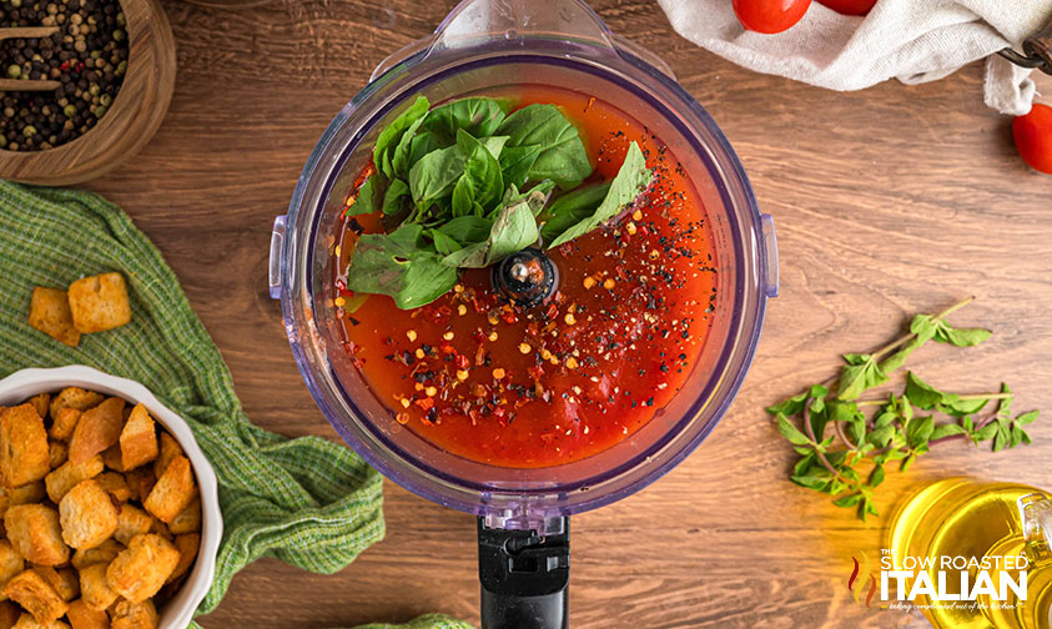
What's the distance from my viewpoint to the fresh oregano sprig seen at (894,419) (cm)?
48.7 centimetres
how far apart the fresh oregano sprig seen at (894,419) and the fresh basil leaf seen at (399,267)
(in cm)
24.7 centimetres
How long would a straight line from the crouton seen at (142,567) to the pile of croutons seen at (80,307) be (cm)?
11.5 centimetres
need distance the basil sprig seen at (476,194) to the crushed tomato sauce seen at (559,340)
(in cm)
6.5 centimetres
Tell me how far into the scene the pile of croutons seen at (80,307) sits, measured from the camera. (in cm)
46.4 centimetres
Tell me how far into the scene the crushed tomato sauce sits, measured from the camera. (in cm)
40.0 centimetres
